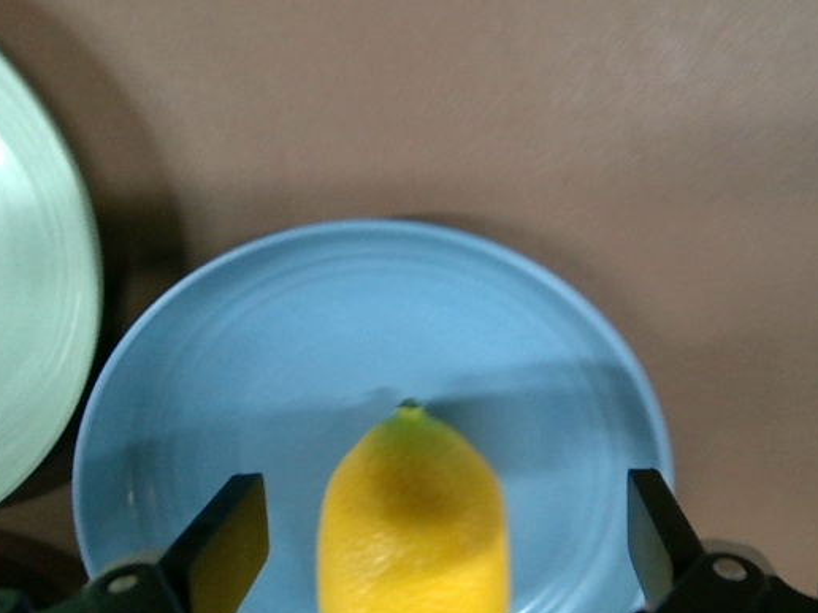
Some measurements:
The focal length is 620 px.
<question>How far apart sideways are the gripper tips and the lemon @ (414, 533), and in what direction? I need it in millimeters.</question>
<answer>Left: 10 mm.</answer>
